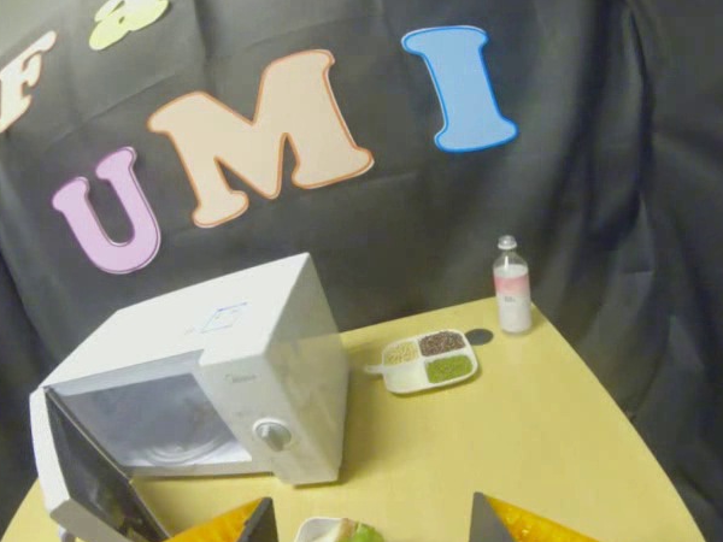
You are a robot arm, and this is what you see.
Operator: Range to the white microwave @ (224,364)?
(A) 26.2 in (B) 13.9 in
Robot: B
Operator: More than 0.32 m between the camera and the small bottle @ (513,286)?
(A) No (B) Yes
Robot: B
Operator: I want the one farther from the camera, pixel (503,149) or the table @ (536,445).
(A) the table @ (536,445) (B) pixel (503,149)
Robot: B
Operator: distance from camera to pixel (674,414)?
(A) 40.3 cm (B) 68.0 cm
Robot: B
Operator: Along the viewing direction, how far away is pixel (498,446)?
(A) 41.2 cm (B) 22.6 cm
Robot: A
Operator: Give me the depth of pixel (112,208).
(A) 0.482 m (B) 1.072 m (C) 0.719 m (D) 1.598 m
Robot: C
